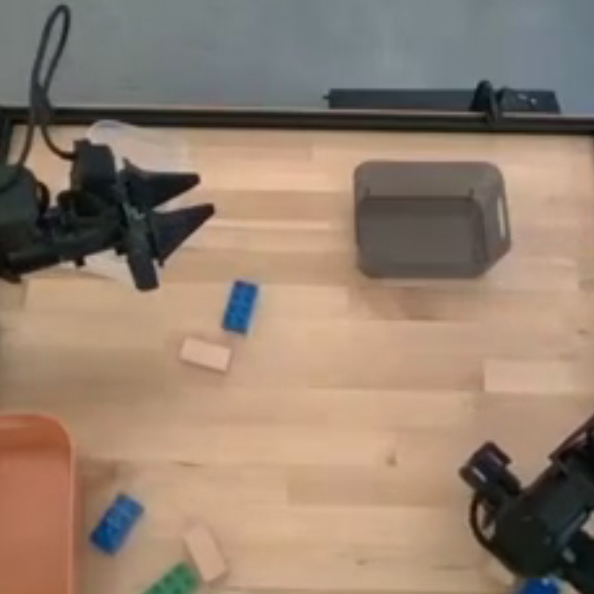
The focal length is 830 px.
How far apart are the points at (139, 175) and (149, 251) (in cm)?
12.8
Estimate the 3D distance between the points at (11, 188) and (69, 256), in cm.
10.6
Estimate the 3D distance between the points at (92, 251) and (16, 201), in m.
0.11
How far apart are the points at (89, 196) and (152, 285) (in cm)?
10.1
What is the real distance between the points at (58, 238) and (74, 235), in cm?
1.5
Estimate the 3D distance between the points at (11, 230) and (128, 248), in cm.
10.2
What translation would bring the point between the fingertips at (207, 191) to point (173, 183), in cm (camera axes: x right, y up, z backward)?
-3.7, 0.9, -1.5
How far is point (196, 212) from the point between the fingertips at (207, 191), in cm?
4.2
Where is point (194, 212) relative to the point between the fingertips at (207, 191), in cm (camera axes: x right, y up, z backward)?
-0.9, -2.3, 3.6
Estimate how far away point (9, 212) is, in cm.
71.4
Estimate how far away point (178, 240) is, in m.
0.82
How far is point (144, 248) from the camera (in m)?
0.75
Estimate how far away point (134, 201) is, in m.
0.87
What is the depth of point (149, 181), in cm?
85.6
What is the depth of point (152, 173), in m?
0.86
